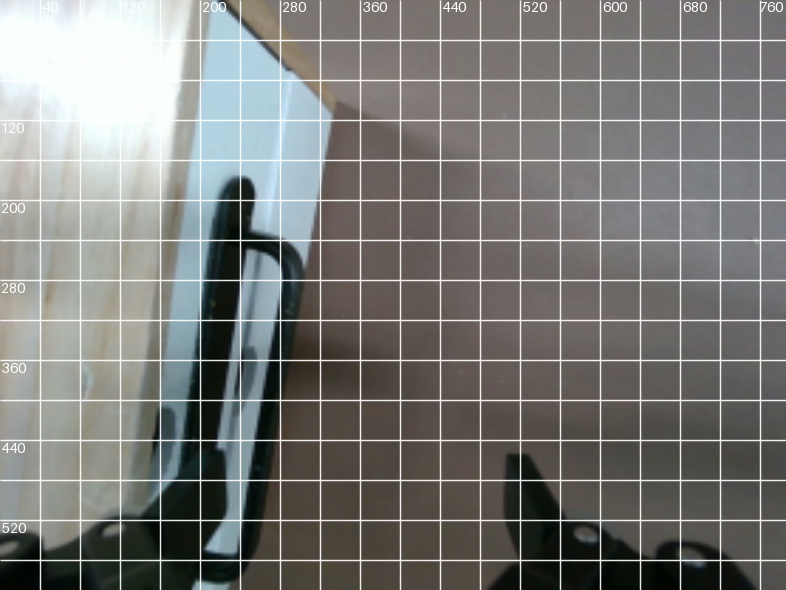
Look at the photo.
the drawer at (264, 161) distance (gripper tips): 15 centimeters
